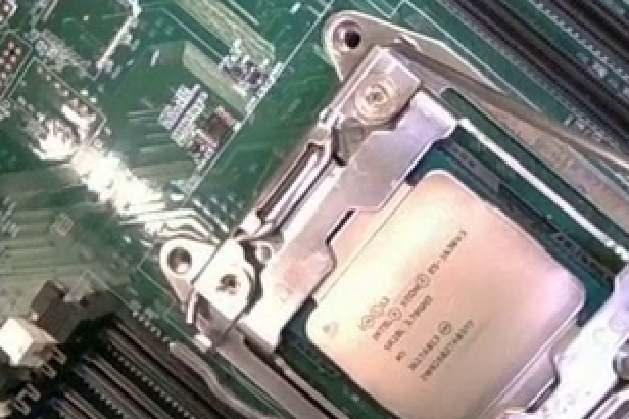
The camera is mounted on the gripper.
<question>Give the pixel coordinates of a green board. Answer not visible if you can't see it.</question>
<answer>column 97, row 3</answer>
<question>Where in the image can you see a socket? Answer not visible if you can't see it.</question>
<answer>column 301, row 197</answer>
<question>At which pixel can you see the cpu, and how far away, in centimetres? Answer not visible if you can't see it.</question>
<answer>column 448, row 305, 15.2 centimetres</answer>
